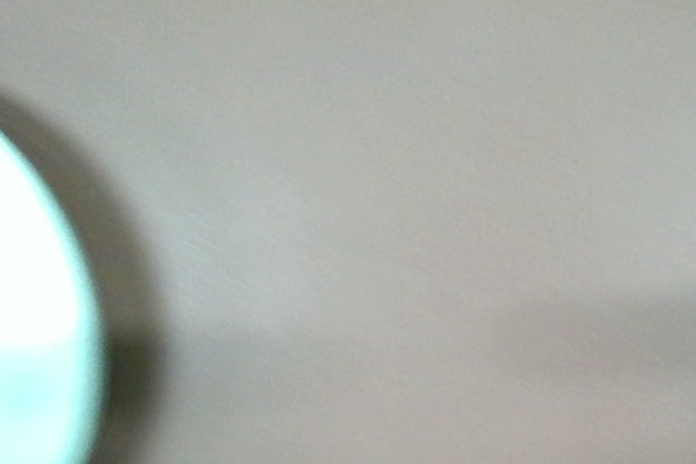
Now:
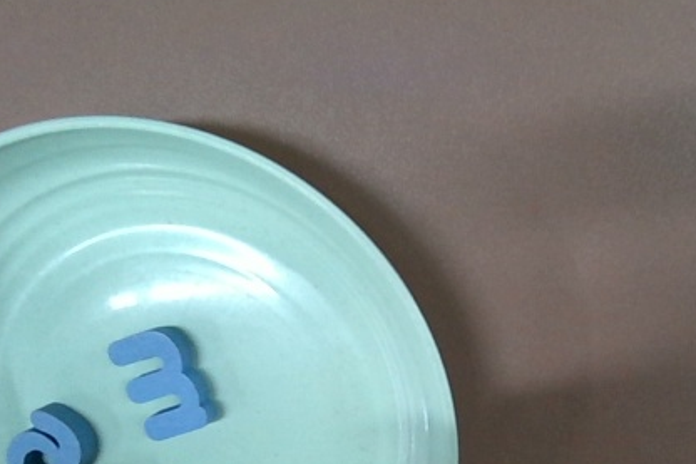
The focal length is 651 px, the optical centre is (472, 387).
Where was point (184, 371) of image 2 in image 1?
out of view
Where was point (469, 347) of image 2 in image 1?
[141, 293]
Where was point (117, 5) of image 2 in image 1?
out of view
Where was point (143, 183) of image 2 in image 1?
out of view
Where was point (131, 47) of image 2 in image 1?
out of view
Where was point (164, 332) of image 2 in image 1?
out of view
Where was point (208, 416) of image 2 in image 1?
out of view
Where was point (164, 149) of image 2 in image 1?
out of view
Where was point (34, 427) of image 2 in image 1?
out of view
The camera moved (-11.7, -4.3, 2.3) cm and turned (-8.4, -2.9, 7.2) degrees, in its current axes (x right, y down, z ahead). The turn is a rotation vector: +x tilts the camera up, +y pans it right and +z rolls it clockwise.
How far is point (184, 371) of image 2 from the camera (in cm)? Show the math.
Match in image 1: out of view, so can't triangulate
Depth ≈ 21.7 cm
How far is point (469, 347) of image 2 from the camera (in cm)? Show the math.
Match in image 1: (141, 293)
Lens distortion: small
Corrected for the turn = (141, 293) rotated by (8.4, 2.9, -7.2) degrees = (158, 238)
Parallax in x = 158 - 469 = -311 px
Pixels from centre = 158 - 472 = -314 px
Depth = (focal length * move right - pixels from centre * move ahead) / parallax = (651 * (-11.7) - (-314) * 2.3) / (-311) = (-7616.7 - (-722.2)) / (-311) = -6894.5 / (-311) = 22.2 cm
